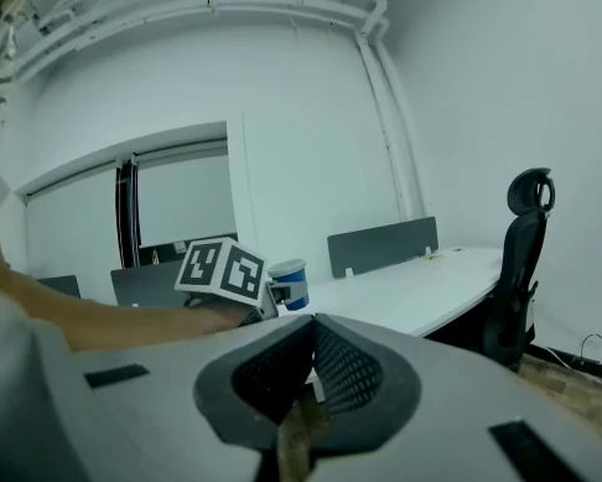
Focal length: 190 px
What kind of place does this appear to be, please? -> An office or workspace
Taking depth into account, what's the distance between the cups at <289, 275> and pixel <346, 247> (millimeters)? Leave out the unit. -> 724
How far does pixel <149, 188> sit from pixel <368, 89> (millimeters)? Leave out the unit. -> 1773
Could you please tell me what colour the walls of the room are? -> White
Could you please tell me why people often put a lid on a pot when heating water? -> A lid keeps the heat in, so the water boils sooner.
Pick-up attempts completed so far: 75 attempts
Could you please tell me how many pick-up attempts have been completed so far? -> So far, 75 pick-up attempts have been completed.
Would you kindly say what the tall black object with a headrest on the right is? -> An office chair
